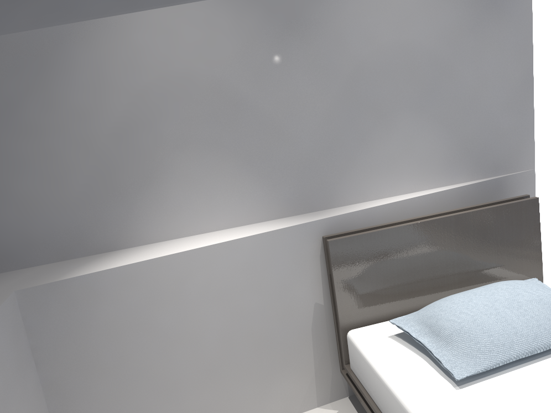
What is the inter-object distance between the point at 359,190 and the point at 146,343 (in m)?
1.16

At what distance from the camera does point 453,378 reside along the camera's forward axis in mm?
1698

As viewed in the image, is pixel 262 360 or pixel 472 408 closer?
pixel 472 408

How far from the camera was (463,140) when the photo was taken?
2.37 m

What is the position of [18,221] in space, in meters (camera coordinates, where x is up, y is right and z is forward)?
(-0.06, -1.05, 2.01)

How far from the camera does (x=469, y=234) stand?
2.22 metres

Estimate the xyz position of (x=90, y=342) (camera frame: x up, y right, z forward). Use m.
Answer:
(-0.53, -0.72, 1.91)

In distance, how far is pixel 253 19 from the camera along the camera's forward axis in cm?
205

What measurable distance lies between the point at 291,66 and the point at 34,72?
1038mm

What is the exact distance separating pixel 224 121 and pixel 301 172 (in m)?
0.41

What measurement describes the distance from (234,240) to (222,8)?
0.96 m

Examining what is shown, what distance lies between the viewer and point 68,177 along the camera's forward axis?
2.01m

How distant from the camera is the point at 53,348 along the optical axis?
187 cm

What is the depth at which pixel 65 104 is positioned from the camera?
196 cm

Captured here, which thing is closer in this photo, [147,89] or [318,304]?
[147,89]

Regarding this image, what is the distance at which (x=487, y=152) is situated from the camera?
241cm

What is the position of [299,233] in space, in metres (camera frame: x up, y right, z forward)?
(-0.12, 0.10, 2.12)

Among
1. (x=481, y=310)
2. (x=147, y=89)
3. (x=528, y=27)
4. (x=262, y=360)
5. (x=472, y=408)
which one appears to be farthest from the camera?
(x=528, y=27)

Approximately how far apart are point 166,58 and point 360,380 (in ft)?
5.08

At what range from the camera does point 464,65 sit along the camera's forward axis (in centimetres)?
230

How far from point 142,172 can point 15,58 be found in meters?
0.64

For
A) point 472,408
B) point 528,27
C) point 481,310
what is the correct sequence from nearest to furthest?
point 472,408, point 481,310, point 528,27

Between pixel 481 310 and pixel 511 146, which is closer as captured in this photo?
pixel 481 310
